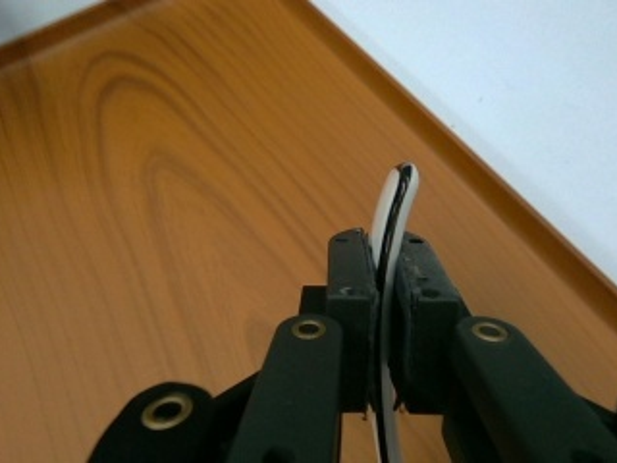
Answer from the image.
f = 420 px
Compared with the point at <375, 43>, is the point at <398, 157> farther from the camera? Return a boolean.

False

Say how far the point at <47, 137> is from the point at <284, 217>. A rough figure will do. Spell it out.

Six inches.

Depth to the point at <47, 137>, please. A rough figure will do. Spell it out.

Nine inches.

